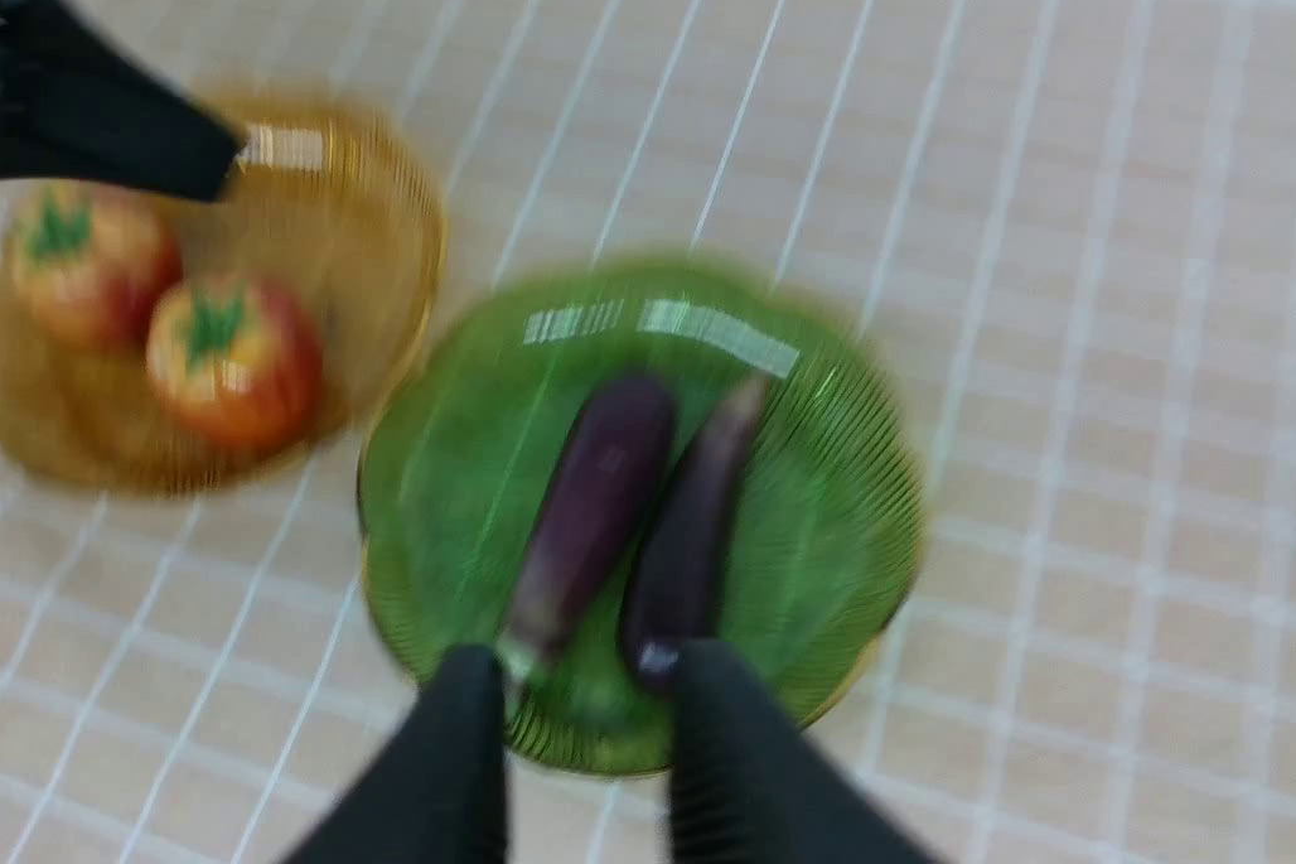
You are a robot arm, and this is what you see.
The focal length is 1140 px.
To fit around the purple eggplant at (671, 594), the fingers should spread 3.0 centimeters.
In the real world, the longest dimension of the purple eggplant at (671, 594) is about 11.5 centimeters.
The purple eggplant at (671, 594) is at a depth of 42.5 centimeters.
